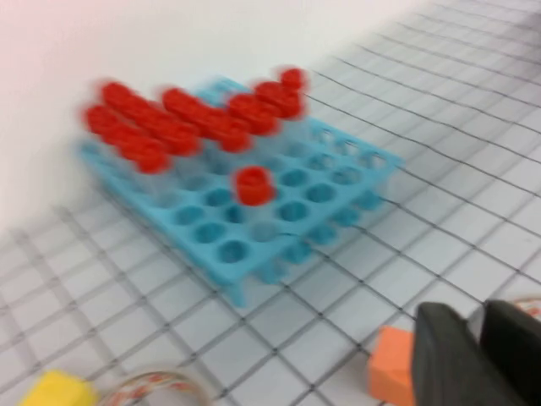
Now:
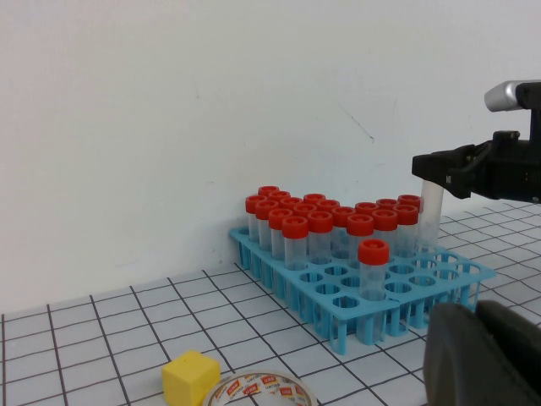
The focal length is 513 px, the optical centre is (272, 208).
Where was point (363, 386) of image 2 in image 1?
[270, 351]
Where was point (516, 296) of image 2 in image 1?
[427, 171]
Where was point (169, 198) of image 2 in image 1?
out of view
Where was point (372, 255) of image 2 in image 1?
[252, 194]
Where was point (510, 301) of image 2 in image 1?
[421, 180]
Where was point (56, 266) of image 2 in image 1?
out of view
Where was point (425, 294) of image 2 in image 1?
[326, 215]
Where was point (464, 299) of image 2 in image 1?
[371, 198]
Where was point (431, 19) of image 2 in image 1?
out of view
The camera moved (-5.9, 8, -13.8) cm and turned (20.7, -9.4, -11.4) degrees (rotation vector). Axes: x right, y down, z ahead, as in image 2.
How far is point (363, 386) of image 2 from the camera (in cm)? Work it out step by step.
In image 1: (270, 351)
Lens distortion: small
With the camera's turn undone = (270, 351) rotated by (-20.7, 9.4, 11.4) degrees = (308, 591)
Parallax in y = 591 − 386 = 205 px
Pixels from centre = 591 − 208 = 383 px
Depth = (focal length × move down − pixels from centre × move ahead) ÷ parallax = (513 × 8 − 383 × (-13.8)) ÷ 205 = (4104 − (-5285.4)) ÷ 205 = 9389.4 ÷ 205 = 45.8 cm
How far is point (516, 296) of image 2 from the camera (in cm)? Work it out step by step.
In image 1: (427, 171)
Lens distortion: small
With the camera's turn undone = (427, 171) rotated by (-20.7, 9.4, 11.4) degrees = (521, 410)
Parallax in y = 410 − 296 = 114 px
Pixels from centre = 410 − 208 = 202 px
Depth = (focal length × move down − pixels from centre × move ahead) ÷ parallax = (513 × 8 − 202 × (-13.8)) ÷ 114 = (4104 − (-2787.6)) ÷ 114 = 6891.6 ÷ 114 = 60.5 cm
